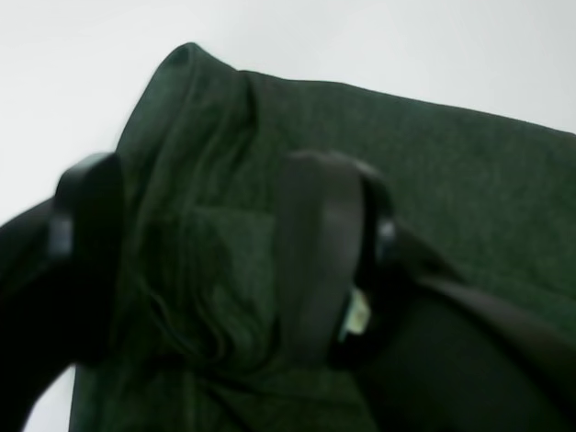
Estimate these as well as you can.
closest to cam between pixel (73, 94) and the fabric located at (539, 205)?
Answer:
Pixel (73, 94) is in front.
Is pixel (379, 319) nearer the camera than pixel (385, 57), or is it the reverse?
Answer:
Pixel (379, 319) sits closer.
What's the depth to pixel (418, 118)? Use inches. Round it.
Answer:
It's about 8 inches away.
depth from camera for pixel (286, 145)
Use inches. Round it.
Answer:
The camera is 7 inches from pixel (286, 145).
Depth of pixel (197, 128) from the viewer? Use inches. Round it.
Answer:
The depth is 7 inches.
Determine the distance from the fabric located at (539, 205) to pixel (194, 5). Use inches. Round it.
Answer:
I get 6 inches.
Work out how far pixel (194, 5) is from the camera's viewpoint. Use inches. Round it.
Answer:
I'd say 7 inches.
